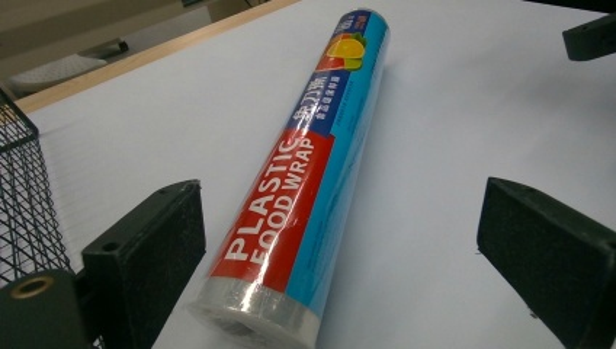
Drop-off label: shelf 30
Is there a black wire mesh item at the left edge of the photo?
Yes, a black wire mesh item is partly visible at the left edge.
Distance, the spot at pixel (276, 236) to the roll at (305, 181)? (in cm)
~3.5 cm
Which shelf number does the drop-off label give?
Shelf 30
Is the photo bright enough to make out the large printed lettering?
Yes, the lighting is good enough for the large printed lettering to be read.
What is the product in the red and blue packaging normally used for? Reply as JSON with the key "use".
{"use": "wrapping and covering food"}
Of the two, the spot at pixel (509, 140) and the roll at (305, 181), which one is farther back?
the spot at pixel (509, 140)
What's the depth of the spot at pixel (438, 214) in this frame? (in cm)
~20.4 cm
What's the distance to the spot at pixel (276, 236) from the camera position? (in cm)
~14.3 cm
